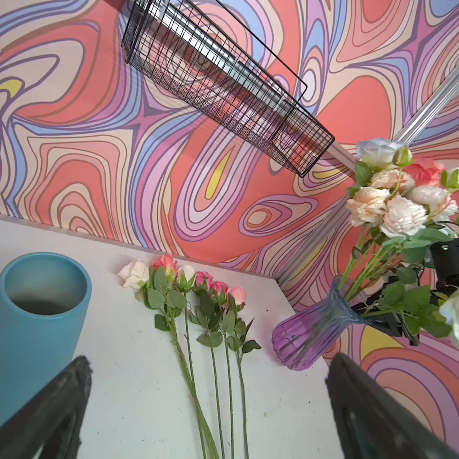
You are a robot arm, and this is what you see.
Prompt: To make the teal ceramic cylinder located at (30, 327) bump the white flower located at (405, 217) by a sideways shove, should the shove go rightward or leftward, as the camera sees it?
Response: rightward

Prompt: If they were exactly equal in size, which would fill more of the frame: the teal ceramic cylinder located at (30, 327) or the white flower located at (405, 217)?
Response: the teal ceramic cylinder

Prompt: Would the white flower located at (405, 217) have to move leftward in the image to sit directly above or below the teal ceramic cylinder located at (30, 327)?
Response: yes

